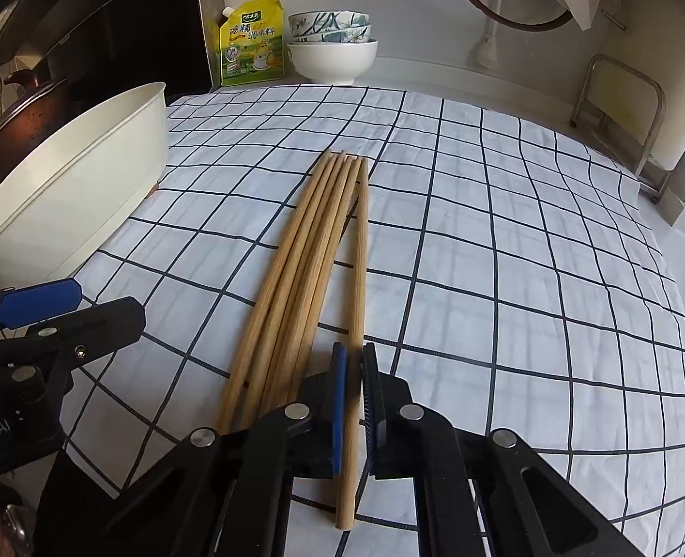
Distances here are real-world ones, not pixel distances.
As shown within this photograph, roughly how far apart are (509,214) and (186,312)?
0.22 metres

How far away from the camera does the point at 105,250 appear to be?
0.17m

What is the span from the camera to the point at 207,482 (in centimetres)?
5.1

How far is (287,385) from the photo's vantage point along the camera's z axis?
116 millimetres

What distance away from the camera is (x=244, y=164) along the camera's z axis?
0.748ft

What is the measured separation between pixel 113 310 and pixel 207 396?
5.5 cm

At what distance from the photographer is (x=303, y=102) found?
31.3 centimetres

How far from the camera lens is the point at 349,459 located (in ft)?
0.32

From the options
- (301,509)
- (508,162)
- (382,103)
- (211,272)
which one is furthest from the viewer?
(382,103)

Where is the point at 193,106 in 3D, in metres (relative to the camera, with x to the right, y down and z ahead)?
(-0.220, -0.253, 0.346)

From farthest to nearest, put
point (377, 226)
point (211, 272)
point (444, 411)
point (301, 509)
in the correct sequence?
point (377, 226)
point (211, 272)
point (444, 411)
point (301, 509)

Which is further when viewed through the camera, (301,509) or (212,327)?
(212,327)

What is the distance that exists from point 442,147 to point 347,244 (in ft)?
0.52

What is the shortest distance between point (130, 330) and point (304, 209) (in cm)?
12.3

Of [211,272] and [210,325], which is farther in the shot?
[211,272]

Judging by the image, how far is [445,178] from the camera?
8.37 inches

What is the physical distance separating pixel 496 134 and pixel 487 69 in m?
0.23

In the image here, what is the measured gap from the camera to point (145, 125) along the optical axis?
0.548ft

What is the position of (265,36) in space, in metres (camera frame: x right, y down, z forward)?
(-0.139, -0.422, 0.379)

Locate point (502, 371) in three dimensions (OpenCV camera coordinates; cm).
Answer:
(7.4, 4.3, 11.9)

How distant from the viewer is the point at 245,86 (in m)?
0.42

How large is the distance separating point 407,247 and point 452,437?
11.9cm

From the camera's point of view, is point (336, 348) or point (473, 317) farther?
point (473, 317)
